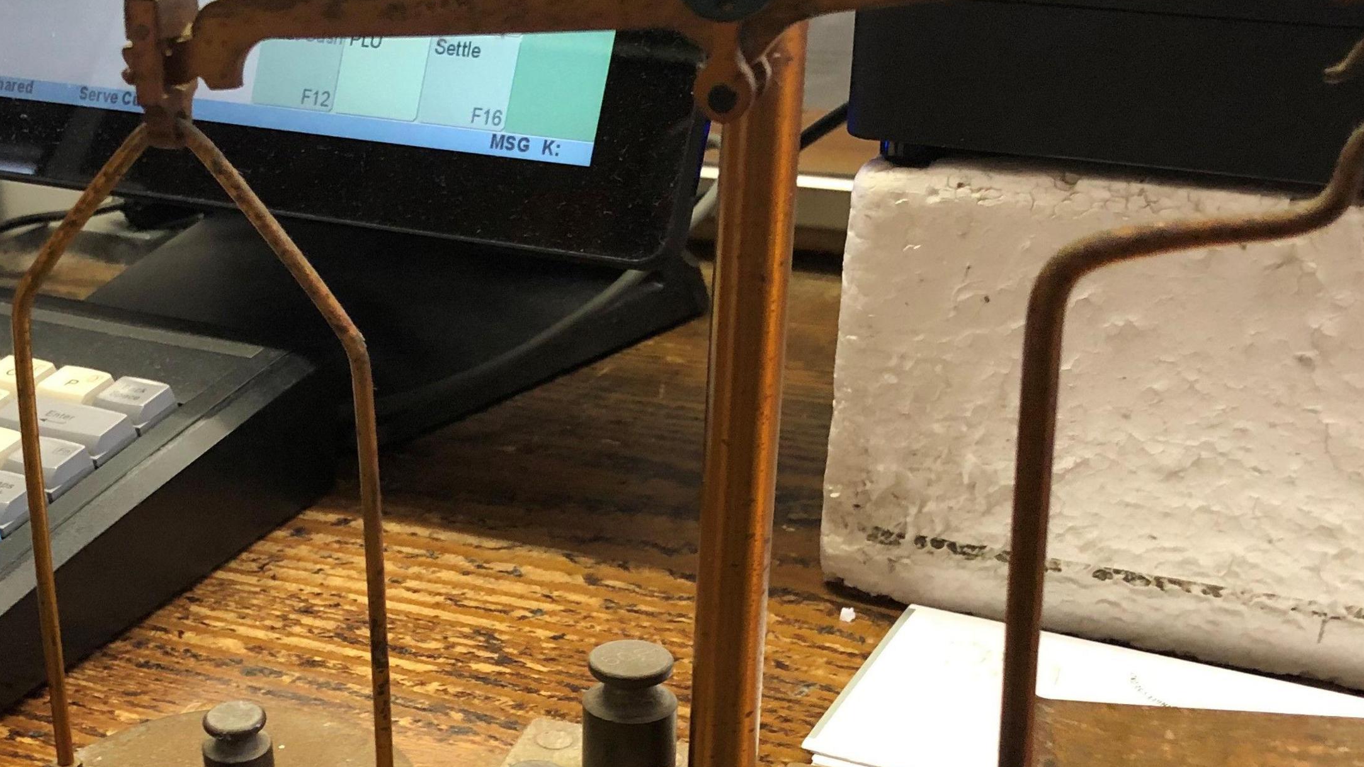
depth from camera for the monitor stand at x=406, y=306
The camera sees the monitor stand at x=406, y=306 at a depth of 69.2 centimeters.

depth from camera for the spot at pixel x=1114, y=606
The camera sees the spot at pixel x=1114, y=606 at a depth of 54.6 centimeters.

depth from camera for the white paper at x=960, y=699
The camera sees the white paper at x=960, y=699 at a depth of 52.0 centimeters.

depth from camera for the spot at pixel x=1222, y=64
The camera sees the spot at pixel x=1222, y=64 at a depth of 49.2 centimeters.

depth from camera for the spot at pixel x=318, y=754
The camera sees the spot at pixel x=318, y=754 at a depth of 47.7 centimeters.

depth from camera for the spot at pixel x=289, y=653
The camera sees the spot at pixel x=289, y=653 at a depth of 54.7 centimeters.

